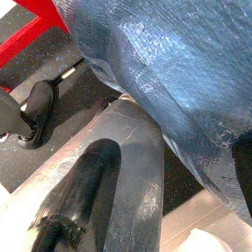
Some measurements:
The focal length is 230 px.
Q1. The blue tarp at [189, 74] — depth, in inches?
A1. About 3.5 in.

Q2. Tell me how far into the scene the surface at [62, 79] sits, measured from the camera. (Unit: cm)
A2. About 59.4 cm from the camera.

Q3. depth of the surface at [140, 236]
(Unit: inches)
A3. Its depth is about 4.0 in.

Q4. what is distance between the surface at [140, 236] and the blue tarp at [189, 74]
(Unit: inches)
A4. Roughly 2.9 in.

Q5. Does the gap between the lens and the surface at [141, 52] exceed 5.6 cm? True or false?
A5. true

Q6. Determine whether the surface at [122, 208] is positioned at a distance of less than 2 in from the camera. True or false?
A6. false

